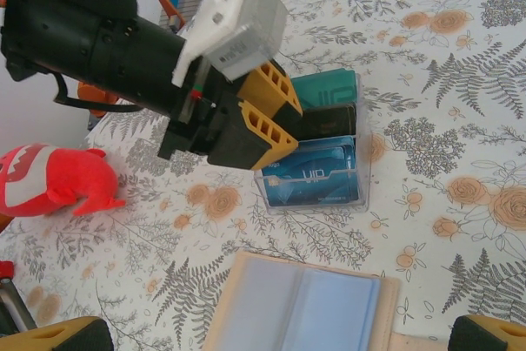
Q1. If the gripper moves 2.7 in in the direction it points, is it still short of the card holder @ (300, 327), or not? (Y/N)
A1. Y.

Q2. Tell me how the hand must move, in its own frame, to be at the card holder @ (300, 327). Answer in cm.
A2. Right: 1.7 cm; down: 14.7 cm; forward: 14.7 cm.

